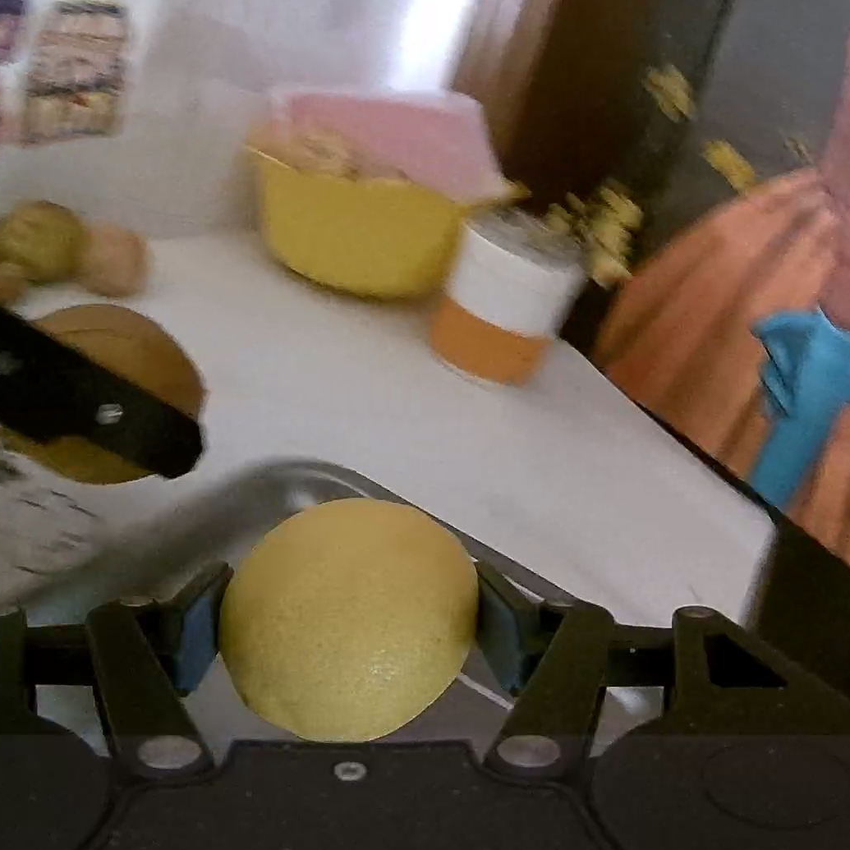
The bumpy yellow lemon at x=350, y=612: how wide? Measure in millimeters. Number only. 47
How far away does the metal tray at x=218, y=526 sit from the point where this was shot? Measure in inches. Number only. 9
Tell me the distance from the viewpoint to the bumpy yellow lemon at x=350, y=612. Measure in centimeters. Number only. 11
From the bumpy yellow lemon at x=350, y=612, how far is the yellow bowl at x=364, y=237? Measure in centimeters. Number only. 33
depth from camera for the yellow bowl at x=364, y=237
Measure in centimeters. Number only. 40
